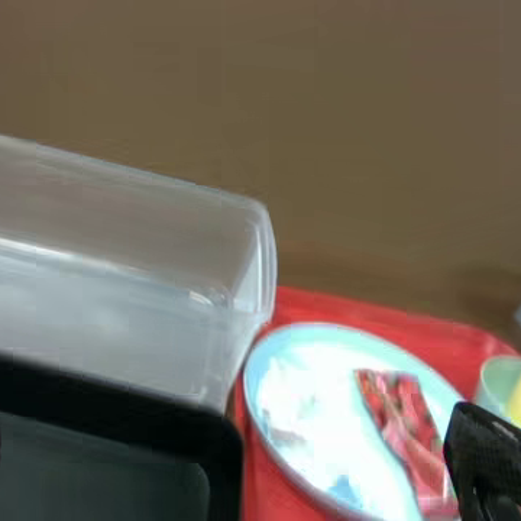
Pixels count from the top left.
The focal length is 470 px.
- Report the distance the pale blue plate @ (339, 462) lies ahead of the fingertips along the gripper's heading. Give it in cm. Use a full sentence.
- Along where the gripper points, the separation between its tips and the pale blue plate @ (339, 462) is 15.2cm.
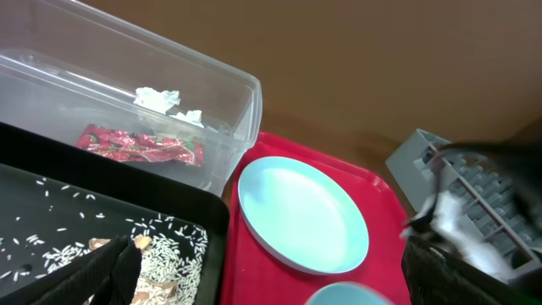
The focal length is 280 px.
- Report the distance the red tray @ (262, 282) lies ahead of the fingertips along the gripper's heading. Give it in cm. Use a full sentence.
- Along where the gripper points, the separation between its tips and the red tray @ (262, 282) is 11.5cm.
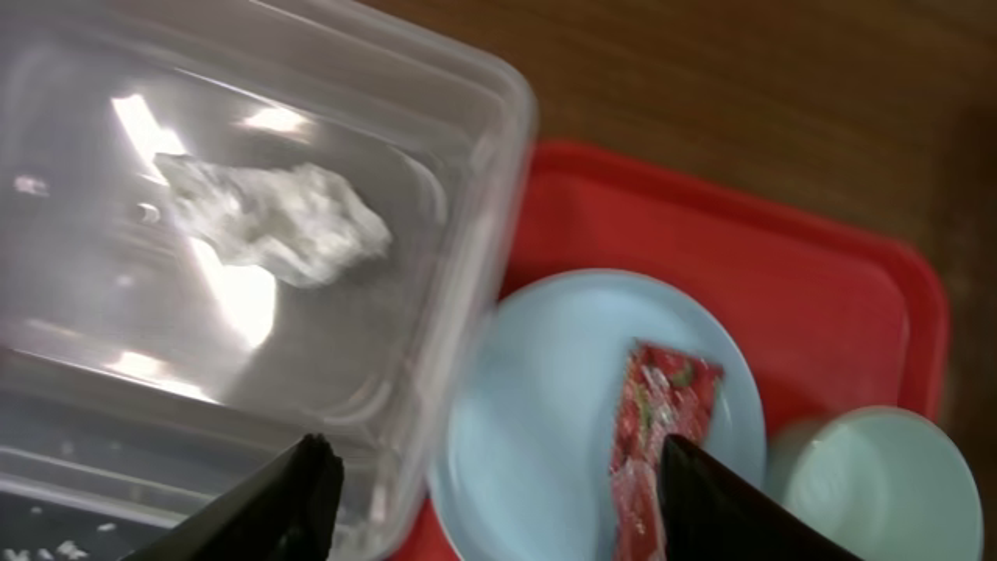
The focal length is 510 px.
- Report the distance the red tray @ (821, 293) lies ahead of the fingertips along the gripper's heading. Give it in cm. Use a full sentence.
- Along where the gripper points, the separation between its tips and the red tray @ (821, 293) is 21.0cm.
